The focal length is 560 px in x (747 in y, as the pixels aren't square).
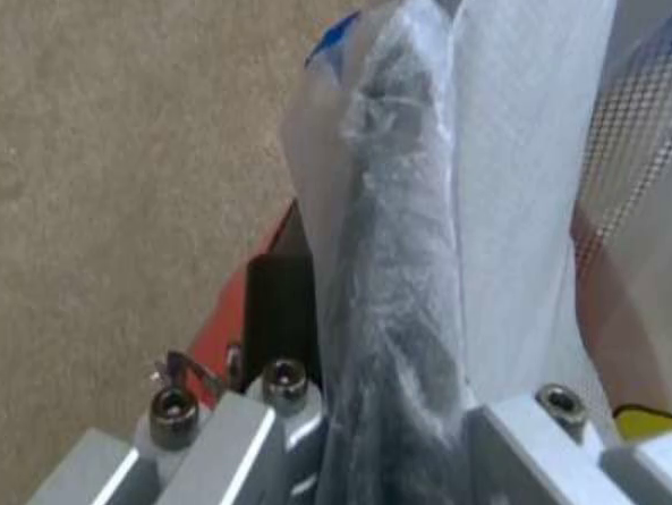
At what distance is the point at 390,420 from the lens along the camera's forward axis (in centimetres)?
9.2

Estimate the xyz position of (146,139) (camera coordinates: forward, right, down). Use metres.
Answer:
(0.469, -0.166, -0.075)

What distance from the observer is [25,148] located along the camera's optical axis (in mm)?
427

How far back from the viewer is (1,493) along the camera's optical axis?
1.113 feet

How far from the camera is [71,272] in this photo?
40.5cm

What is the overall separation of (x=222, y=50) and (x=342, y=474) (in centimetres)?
48.6

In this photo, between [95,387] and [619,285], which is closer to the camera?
[619,285]

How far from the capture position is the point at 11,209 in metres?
0.406

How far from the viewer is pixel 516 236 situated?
0.438ft

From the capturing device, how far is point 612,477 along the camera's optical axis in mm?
84

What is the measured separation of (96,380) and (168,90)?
0.213m

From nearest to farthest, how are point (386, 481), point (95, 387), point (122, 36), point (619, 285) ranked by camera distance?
point (386, 481) < point (619, 285) < point (95, 387) < point (122, 36)

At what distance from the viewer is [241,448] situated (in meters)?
0.080

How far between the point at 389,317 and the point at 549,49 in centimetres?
6.0

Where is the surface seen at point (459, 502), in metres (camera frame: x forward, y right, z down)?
(0.092, 0.020, 0.030)

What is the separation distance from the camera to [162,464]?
0.286 feet

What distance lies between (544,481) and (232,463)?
0.137 ft

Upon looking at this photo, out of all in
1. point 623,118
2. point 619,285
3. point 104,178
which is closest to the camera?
point 623,118

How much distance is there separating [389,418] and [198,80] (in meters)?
0.463

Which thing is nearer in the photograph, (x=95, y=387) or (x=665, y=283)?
(x=665, y=283)

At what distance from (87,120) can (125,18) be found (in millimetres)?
99

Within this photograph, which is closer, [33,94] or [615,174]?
[615,174]

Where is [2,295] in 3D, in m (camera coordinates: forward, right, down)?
(0.382, -0.245, 0.024)
